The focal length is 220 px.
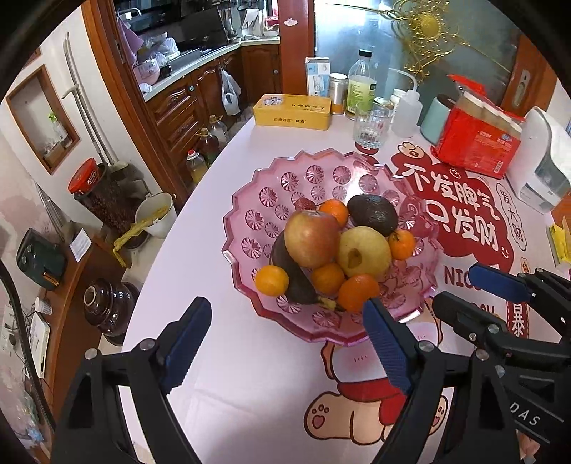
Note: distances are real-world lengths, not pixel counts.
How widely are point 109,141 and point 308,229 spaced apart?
129.3 centimetres

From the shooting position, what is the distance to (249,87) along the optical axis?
1.694m

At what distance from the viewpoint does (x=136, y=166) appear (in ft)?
3.266

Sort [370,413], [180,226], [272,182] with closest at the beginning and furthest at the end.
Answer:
[370,413] < [272,182] < [180,226]

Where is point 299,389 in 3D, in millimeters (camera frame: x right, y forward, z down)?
(18, 219, 175)

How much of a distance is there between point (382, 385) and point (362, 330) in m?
0.108

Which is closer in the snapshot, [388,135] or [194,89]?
[388,135]

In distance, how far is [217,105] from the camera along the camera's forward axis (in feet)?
4.590

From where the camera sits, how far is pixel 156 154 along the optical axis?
3.037ft

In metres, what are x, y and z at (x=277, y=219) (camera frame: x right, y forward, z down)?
(-0.010, 0.312, -0.032)

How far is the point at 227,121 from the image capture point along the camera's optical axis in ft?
5.059

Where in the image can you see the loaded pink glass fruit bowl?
[249, 199]

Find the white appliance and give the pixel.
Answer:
(542,160)

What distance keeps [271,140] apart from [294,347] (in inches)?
16.13

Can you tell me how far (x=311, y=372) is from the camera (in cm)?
23.0

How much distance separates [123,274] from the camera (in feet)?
3.497

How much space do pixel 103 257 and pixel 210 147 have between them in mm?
960

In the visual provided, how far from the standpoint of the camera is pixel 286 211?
0.321m

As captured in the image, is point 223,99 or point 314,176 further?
point 223,99
